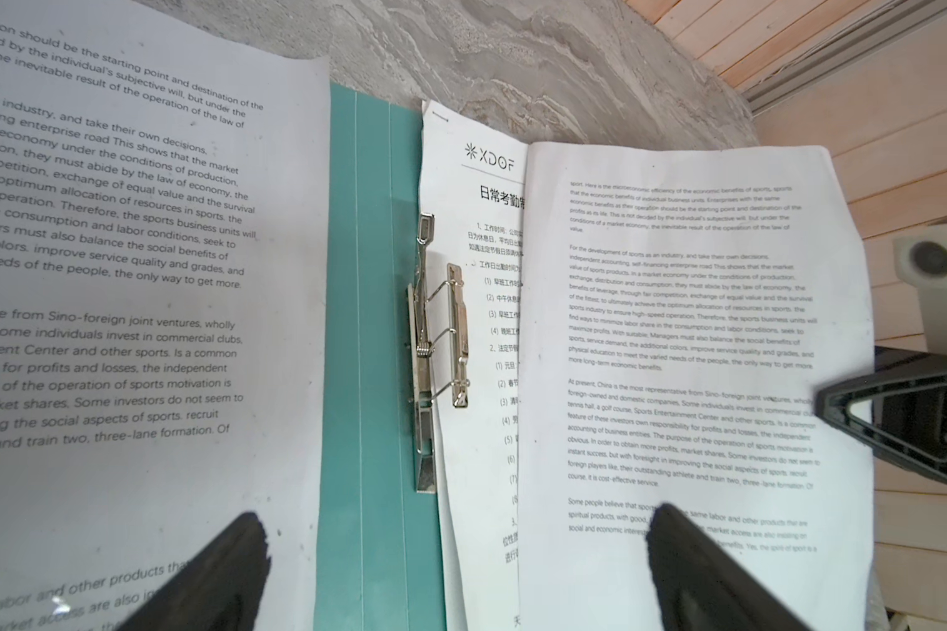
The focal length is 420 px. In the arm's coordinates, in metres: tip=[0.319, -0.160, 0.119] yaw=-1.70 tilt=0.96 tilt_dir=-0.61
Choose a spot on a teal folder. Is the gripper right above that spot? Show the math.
Teal folder: pixel (372, 293)
Where the gripper would land: (311, 497)
Error right in the picture ≈ 0.021 m
Error up in the picture ≈ 0.087 m
Picture right, in the arm's axes = (cos(yaw), sin(yaw)) = (cos(-1.70), sin(-1.70)) = (-0.129, -0.992)
Picture up, in the arm's axes = (-sin(yaw), cos(yaw)) = (0.992, -0.129)
Move = error right * picture right + error up * picture up = 0.021 * (-0.129, -0.992) + 0.087 * (0.992, -0.129) = (0.084, -0.032) m
Target = tip + move = (0.319, -0.160) + (0.084, -0.032) = (0.403, -0.192) m
Length of the move = sqrt(0.084^2 + (-0.032)^2) = 0.090 m
Lined up (within 0.02 m)? 0.090 >= 0.02, so no
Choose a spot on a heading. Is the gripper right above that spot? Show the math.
Heading: pixel (502, 198)
Where the gripper would land: (311, 497)
Error right in the picture ≈ 0.107 m
Error up in the picture ≈ 0.167 m
Picture right, in the arm's axes = (cos(yaw), sin(yaw)) = (cos(-1.70), sin(-1.70)) = (-0.129, -0.992)
Picture up, in the arm's axes = (-sin(yaw), cos(yaw)) = (0.992, -0.129)
Move = error right * picture right + error up * picture up = 0.107 * (-0.129, -0.992) + 0.167 * (0.992, -0.129) = (0.152, -0.128) m
Target = tip + move = (0.319, -0.160) + (0.152, -0.128) = (0.471, -0.288) m
Length of the move = sqrt(0.152^2 + (-0.128)^2) = 0.199 m
Lined up (within 0.02 m)? 0.199 >= 0.02, so no
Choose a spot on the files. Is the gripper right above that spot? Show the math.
Files: pixel (63, 231)
Where the gripper would land: (311, 497)
Error right in the picture ≈ -0.099 m
Error up in the picture ≈ 0.087 m
Picture right, in the arm's axes = (cos(yaw), sin(yaw)) = (cos(-1.70), sin(-1.70)) = (-0.129, -0.992)
Picture up, in the arm's axes = (-sin(yaw), cos(yaw)) = (0.992, -0.129)
Move = error right * picture right + error up * picture up = -0.099 * (-0.129, -0.992) + 0.087 * (0.992, -0.129) = (0.099, 0.087) m
Target = tip + move = (0.319, -0.160) + (0.099, 0.087) = (0.418, -0.073) m
Length of the move = sqrt(0.099^2 + 0.087^2) = 0.132 m
Lined up (within 0.02 m)? 0.132 >= 0.02, so no
